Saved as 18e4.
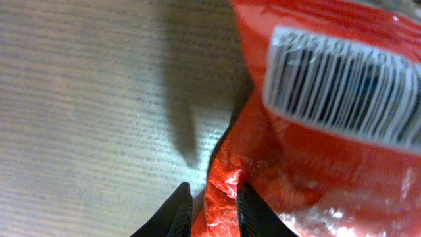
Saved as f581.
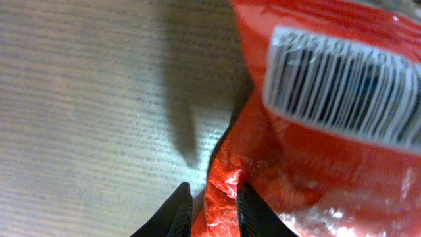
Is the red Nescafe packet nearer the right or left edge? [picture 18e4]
Right.
